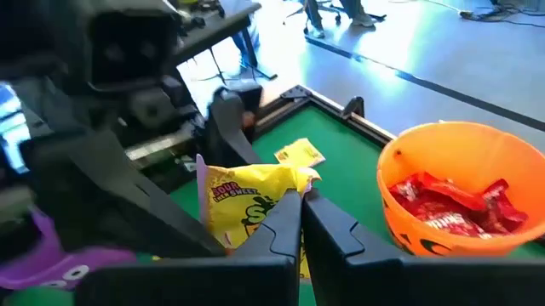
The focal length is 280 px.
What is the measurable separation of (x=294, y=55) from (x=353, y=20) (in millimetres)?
869

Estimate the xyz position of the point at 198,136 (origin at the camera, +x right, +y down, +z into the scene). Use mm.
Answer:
(-51, -11, 181)

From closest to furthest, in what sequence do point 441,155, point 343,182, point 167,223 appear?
1. point 167,223
2. point 441,155
3. point 343,182

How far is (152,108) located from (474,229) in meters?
0.381

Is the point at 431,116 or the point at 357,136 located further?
the point at 431,116

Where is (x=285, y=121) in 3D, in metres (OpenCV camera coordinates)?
(0.021, -0.078, 0.670)

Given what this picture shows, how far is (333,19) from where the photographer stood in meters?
3.259

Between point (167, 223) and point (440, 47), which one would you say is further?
point (440, 47)

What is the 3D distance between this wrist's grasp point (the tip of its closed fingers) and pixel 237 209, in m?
0.030

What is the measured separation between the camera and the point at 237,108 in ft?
0.577

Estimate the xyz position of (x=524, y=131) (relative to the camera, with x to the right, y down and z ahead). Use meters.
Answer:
(1.376, -0.121, 1.517)

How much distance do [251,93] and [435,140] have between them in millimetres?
300

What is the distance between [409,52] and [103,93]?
267.1cm

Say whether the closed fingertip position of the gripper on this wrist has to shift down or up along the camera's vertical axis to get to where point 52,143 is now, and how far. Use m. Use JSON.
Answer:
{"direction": "up", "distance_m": 0.022}

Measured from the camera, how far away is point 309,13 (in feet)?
9.675

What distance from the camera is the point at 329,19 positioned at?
3279 mm

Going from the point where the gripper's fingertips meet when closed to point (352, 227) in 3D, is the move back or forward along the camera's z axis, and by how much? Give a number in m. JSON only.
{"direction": "back", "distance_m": 0.038}

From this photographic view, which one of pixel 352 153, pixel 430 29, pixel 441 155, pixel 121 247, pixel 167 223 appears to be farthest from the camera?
pixel 430 29

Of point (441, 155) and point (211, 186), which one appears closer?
point (211, 186)

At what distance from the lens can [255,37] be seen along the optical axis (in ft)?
10.165

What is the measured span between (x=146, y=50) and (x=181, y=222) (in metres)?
0.092

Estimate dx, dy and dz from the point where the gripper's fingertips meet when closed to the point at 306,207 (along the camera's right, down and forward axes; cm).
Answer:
(-0.1, -0.1, -2.2)

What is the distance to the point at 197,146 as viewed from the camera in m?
0.186

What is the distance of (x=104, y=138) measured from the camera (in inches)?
4.60

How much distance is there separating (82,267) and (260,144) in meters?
0.389

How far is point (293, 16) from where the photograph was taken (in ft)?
11.182

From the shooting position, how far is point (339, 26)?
308.1 centimetres
